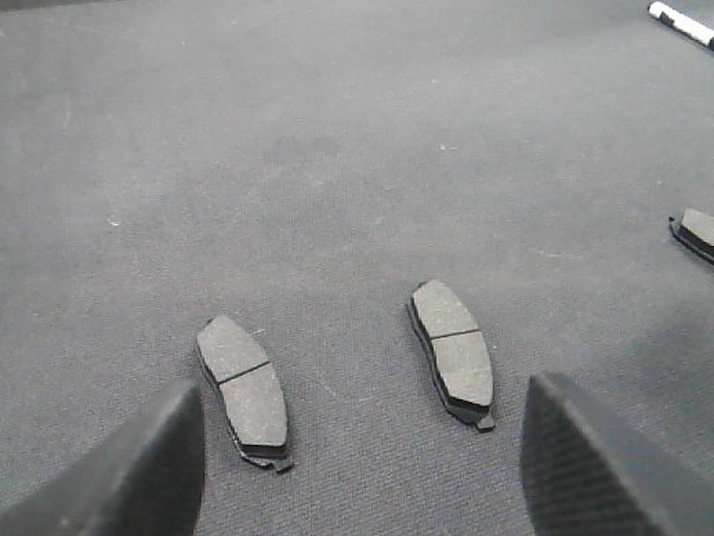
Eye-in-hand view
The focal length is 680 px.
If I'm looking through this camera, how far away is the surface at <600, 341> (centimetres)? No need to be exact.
44
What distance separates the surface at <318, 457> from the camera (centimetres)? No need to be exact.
37
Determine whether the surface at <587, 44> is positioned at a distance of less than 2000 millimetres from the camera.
yes
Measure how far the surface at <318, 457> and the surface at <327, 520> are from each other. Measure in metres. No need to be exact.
0.04
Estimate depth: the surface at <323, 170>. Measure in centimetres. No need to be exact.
57
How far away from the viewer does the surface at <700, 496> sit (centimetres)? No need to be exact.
8
